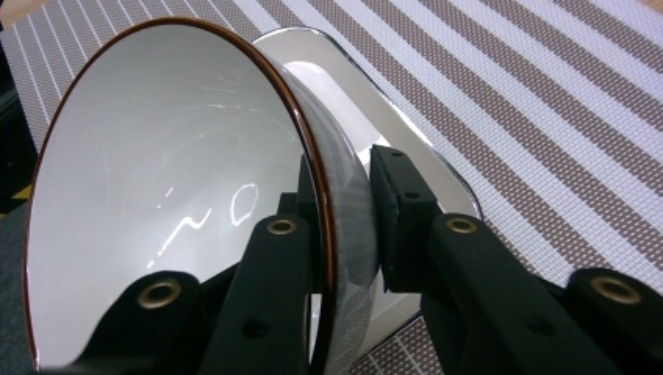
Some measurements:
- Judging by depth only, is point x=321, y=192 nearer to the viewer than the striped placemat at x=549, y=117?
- yes
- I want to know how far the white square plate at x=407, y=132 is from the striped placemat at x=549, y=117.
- 6.3 centimetres
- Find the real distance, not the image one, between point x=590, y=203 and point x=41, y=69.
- 33.4 centimetres
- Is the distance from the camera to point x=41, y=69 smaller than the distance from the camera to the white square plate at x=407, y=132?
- no
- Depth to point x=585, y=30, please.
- 16.3 centimetres
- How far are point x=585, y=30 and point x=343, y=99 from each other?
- 12.2 centimetres
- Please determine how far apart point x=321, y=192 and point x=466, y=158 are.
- 10.1 centimetres
